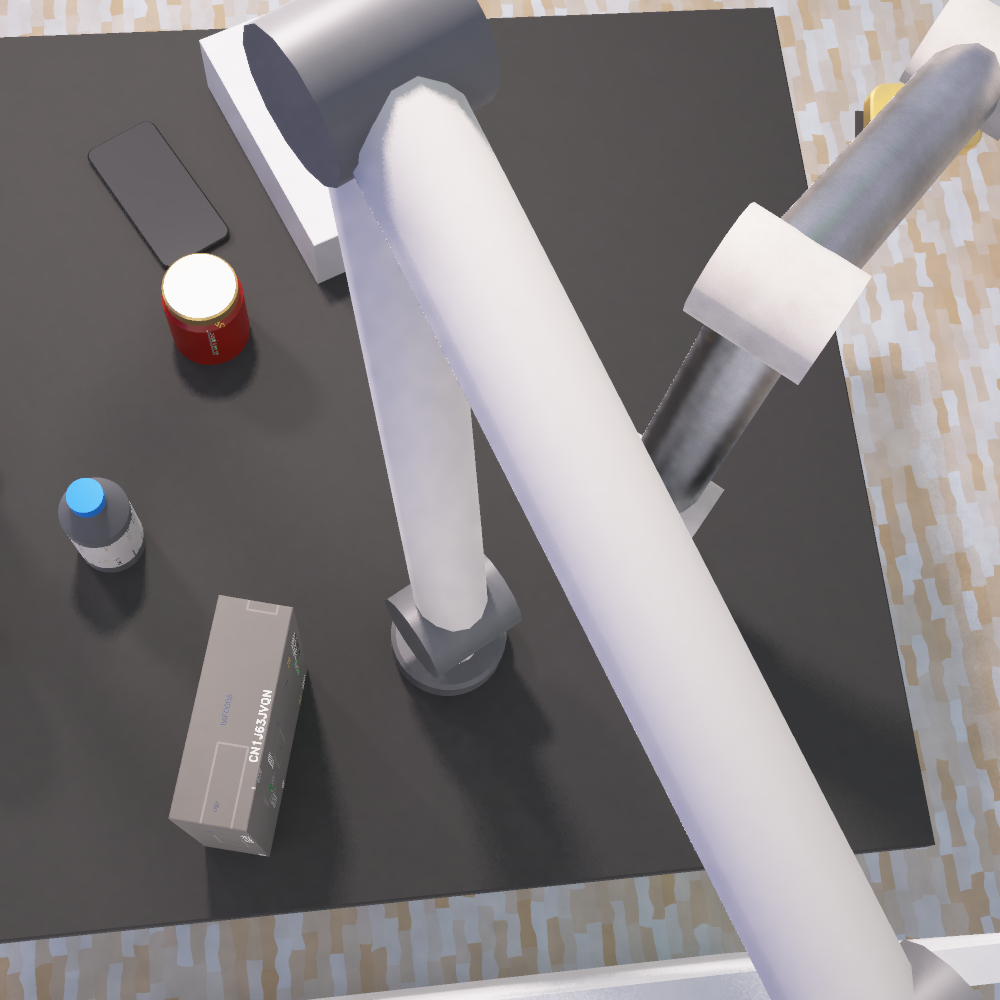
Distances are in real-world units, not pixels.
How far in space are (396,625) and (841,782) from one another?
42.2 cm

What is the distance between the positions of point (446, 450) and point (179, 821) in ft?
1.136

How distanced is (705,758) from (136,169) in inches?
40.29

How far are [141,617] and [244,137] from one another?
1.558ft

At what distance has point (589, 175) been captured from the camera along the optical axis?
1449 millimetres

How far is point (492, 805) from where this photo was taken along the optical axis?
4.080 ft

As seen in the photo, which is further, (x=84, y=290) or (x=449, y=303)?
(x=84, y=290)

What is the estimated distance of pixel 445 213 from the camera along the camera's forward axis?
1.952 ft

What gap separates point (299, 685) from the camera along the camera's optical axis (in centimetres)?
121.9

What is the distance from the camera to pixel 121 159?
1.404 metres

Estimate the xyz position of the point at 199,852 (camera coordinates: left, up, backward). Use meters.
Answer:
(0.254, -0.298, -1.212)

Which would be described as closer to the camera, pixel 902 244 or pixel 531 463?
pixel 531 463

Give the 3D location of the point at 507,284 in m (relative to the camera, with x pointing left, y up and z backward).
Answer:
(-0.003, 0.089, -0.594)

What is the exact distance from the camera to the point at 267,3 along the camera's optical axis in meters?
2.559

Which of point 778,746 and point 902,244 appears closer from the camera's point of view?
point 778,746

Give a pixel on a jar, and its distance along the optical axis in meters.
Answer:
(205, 308), 1.264 meters

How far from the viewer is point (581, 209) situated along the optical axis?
4.711 feet

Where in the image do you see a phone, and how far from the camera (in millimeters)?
(158, 194), 1395 millimeters

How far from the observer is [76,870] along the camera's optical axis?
47.24 inches
